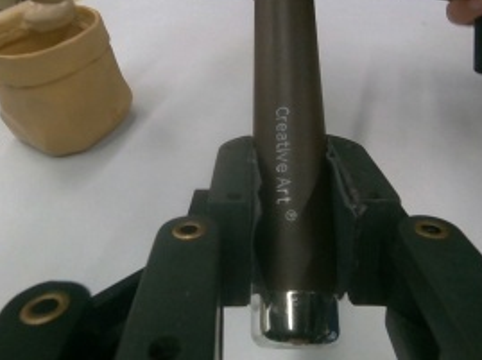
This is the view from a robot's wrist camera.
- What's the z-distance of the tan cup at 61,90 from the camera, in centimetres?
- approx. 23.2 centimetres
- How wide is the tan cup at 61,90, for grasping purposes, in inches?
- approx. 2.9 inches
